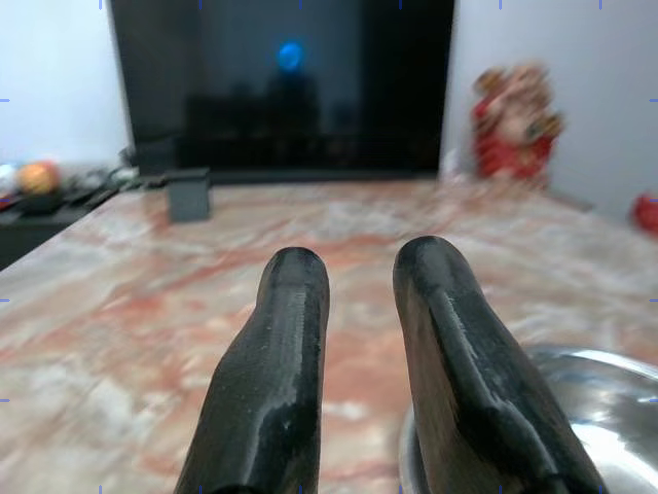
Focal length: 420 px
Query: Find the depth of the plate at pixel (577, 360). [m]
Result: 0.260 metres
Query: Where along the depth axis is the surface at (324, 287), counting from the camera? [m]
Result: 0.092 metres
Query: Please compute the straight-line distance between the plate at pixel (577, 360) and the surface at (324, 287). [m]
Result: 0.236 metres
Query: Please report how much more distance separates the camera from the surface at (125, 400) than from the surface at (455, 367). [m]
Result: 0.229 metres
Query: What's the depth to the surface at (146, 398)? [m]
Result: 0.293 metres
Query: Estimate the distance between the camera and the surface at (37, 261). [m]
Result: 0.527 metres
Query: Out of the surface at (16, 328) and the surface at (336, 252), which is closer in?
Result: The surface at (16, 328)
